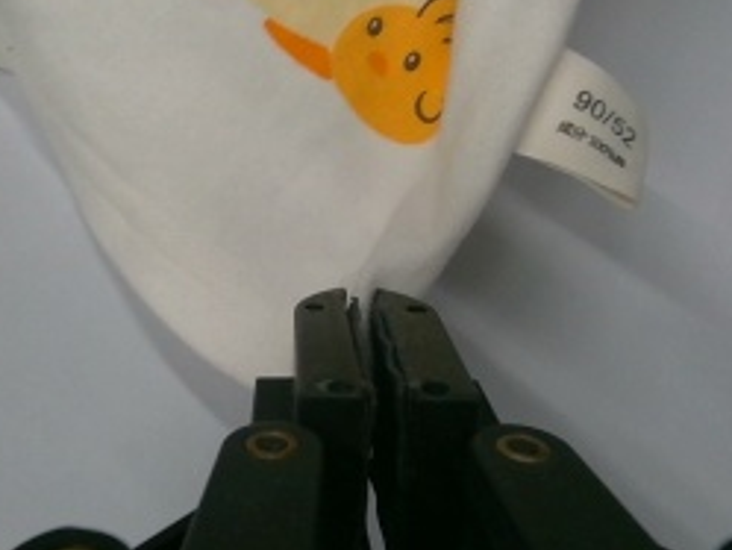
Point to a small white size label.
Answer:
(598, 125)

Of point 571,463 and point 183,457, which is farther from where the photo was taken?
point 183,457

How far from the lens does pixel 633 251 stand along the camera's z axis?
146 mm

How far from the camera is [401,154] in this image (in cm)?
13.4

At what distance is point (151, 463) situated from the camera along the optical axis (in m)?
0.125

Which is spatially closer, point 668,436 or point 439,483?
point 439,483

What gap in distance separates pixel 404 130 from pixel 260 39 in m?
0.043

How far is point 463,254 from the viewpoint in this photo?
0.145m

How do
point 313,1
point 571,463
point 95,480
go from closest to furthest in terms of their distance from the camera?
1. point 571,463
2. point 95,480
3. point 313,1

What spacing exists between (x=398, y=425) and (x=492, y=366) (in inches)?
2.42

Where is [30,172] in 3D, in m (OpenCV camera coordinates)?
(-0.085, -0.026, 0.155)

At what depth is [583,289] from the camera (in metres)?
0.142

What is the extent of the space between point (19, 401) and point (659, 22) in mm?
182

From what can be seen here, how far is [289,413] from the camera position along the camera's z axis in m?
0.083

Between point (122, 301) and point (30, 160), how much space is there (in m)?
0.051

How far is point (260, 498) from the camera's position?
61mm

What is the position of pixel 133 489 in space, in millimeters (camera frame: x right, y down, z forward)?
(-47, 43, 123)

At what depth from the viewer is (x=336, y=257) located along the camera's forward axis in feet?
0.423
